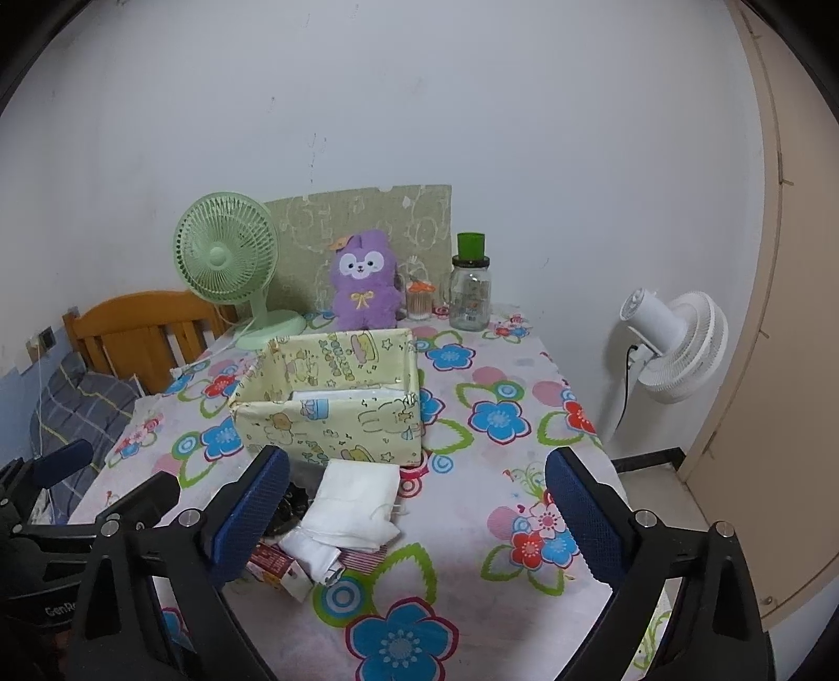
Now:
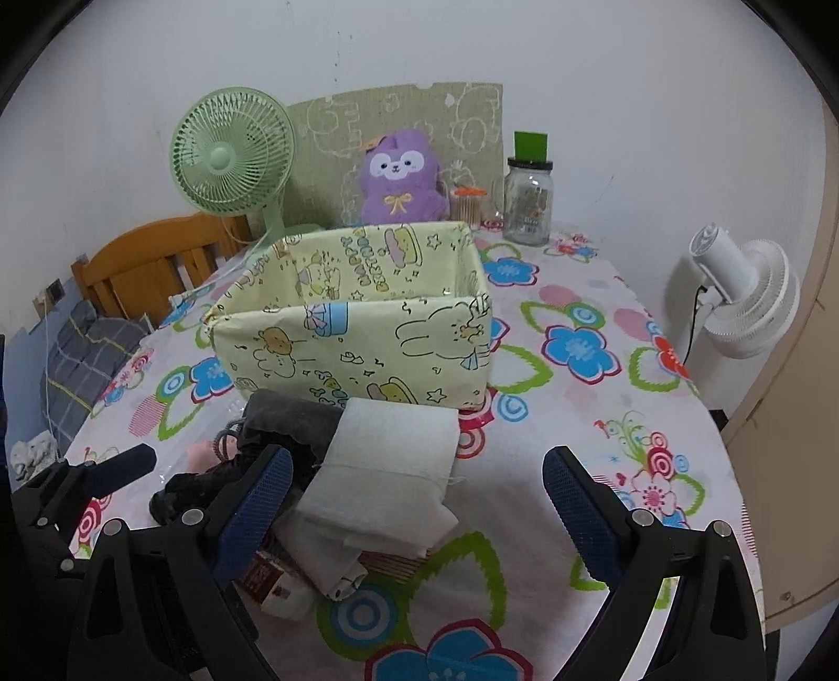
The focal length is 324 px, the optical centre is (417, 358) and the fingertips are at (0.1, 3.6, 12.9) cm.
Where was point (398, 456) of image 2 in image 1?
[361, 493]
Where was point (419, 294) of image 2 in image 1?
[377, 382]
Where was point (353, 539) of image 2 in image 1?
[334, 542]
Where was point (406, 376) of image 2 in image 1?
[366, 444]
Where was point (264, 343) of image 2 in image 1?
[272, 422]
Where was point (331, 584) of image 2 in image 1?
[321, 574]
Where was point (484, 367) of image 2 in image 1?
[417, 437]
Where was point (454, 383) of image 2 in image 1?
[398, 448]
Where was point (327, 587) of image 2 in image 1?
[318, 576]
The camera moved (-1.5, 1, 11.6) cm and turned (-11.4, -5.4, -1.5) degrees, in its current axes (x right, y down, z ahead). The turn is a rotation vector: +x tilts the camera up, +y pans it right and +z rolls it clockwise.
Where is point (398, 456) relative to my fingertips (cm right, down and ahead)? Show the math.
In image 1: (361, 493)
Lens distortion: too large to triangulate
Estimated depth ≈ 16.0 cm
Right of the camera ≈ -1.0 cm
Down from the camera ≈ 5.0 cm
From the fingertips = (right, down, depth) − fingertips = (-1.0, 5.0, 16.0) − (0.1, 3.6, 12.9) = (-1.1, 1.4, 3.1) cm
Is that point where the fingertips would close? no
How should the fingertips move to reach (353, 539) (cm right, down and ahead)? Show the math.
In image 1: (334, 542)
Lens distortion: too large to triangulate
Estimated depth ≈ 13.6 cm
Right of the camera ≈ -3.1 cm
Down from the camera ≈ 8.7 cm
From the fingertips = (right, down, depth) − fingertips = (-3.1, 8.7, 13.6) − (0.1, 3.6, 12.9) = (-3.2, 5.1, 0.7) cm
Is that point where the fingertips would close? no
